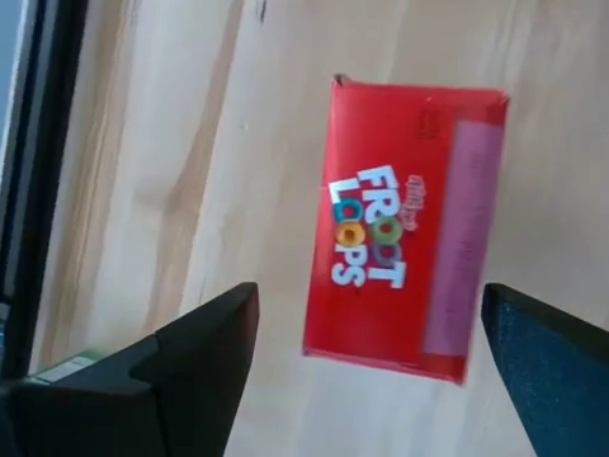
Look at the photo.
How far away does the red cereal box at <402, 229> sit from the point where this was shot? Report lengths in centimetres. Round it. approximately 9 centimetres
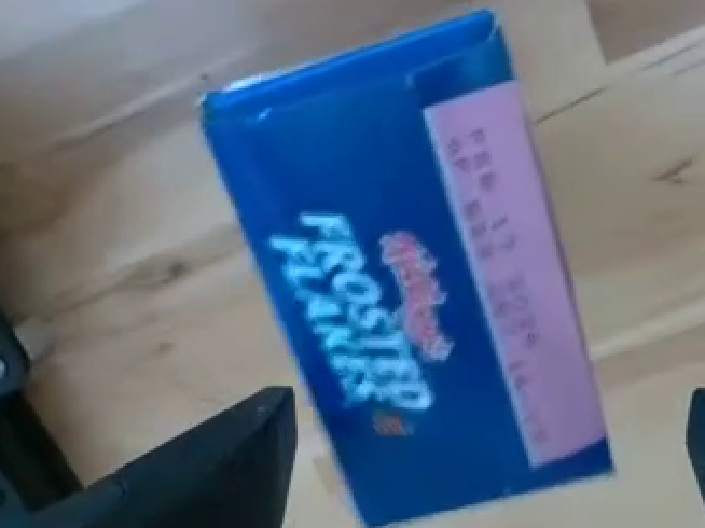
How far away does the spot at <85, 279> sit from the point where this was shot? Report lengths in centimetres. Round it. approximately 24 centimetres
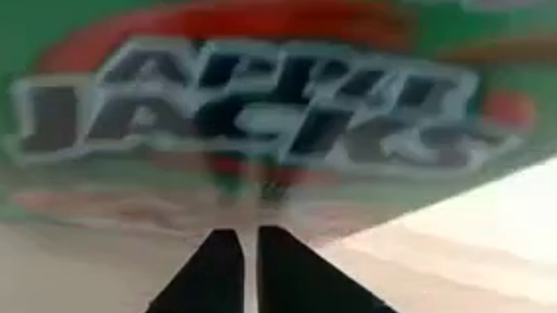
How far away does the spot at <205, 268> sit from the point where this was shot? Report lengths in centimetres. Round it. approximately 8 centimetres
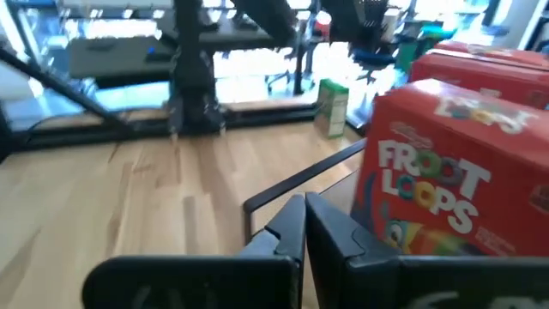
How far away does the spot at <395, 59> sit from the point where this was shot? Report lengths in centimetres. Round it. approximately 350 centimetres
